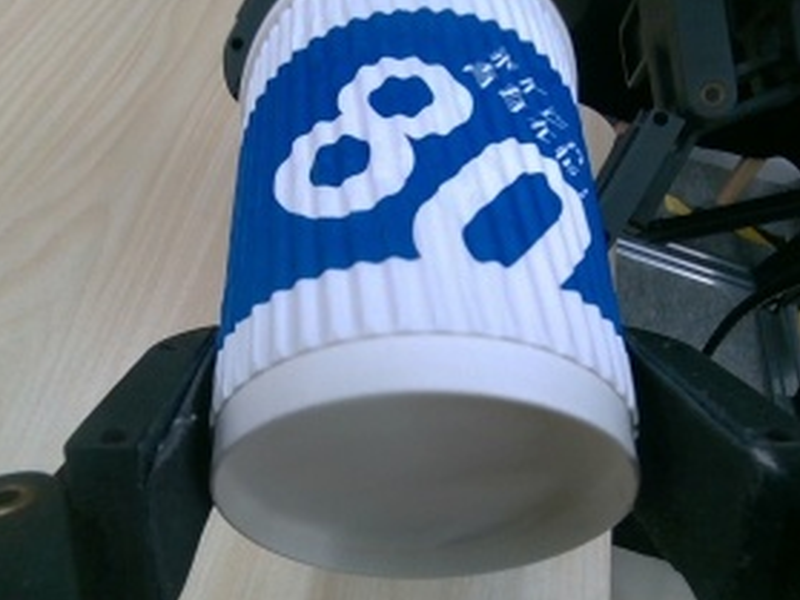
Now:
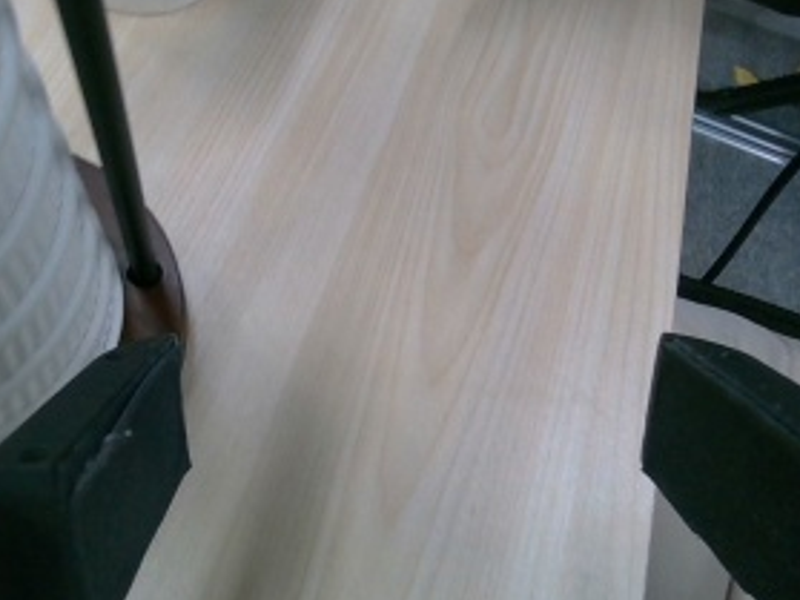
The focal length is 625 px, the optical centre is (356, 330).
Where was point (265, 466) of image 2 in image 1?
out of view
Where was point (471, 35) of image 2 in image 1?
hidden
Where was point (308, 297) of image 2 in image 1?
out of view
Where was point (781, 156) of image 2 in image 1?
[716, 279]
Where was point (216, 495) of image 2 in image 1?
out of view
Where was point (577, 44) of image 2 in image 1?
hidden
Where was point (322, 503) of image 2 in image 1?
out of view
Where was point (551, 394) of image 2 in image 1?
out of view
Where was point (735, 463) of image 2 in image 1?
on the gripper
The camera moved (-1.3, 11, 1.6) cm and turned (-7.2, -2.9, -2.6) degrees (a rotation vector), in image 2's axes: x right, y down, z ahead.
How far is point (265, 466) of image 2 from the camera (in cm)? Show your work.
Match in image 1: out of view, so can't triangulate
Depth by eye ≈ 15.8 cm
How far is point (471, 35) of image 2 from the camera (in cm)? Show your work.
Match in image 1: hidden, so can't triangulate
Depth by eye ≈ 23.5 cm
